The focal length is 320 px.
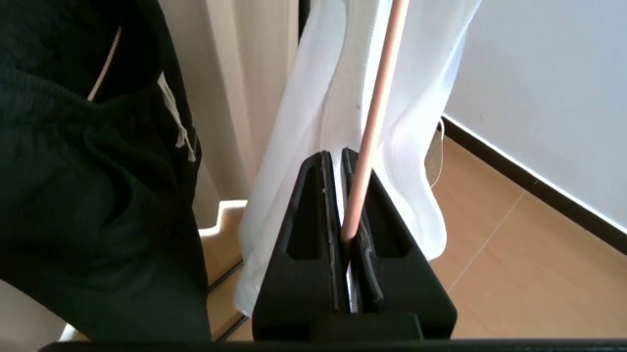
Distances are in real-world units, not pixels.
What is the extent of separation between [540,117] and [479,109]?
251 millimetres

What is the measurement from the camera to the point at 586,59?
1.056m

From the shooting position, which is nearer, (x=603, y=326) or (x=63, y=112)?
(x=63, y=112)

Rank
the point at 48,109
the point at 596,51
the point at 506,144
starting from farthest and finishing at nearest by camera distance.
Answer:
the point at 506,144, the point at 596,51, the point at 48,109

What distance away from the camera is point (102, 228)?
0.323m

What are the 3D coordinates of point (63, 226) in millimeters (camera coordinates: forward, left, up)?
(284, 222, -45)

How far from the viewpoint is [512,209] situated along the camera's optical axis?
4.647ft

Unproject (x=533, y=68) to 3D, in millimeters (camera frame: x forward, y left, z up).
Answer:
(1195, -843, 406)

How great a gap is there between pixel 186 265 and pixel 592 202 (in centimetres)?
155.8

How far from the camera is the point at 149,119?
383mm

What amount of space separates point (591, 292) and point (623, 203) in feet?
1.178

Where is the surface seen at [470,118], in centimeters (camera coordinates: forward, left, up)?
(152.6, -76.9, 27.6)

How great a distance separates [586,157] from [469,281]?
2.144ft

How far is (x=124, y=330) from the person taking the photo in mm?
382

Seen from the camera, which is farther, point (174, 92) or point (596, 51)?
point (596, 51)

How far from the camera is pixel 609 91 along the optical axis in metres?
1.055

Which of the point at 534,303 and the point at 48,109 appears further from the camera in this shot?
the point at 534,303

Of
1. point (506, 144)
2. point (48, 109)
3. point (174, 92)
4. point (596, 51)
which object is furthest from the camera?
point (506, 144)

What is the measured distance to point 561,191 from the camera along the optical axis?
53.26 inches

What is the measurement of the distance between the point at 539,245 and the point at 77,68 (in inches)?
62.45

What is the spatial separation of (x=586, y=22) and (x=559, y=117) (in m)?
0.347

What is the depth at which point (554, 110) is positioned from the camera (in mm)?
1213

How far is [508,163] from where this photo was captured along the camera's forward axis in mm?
1482
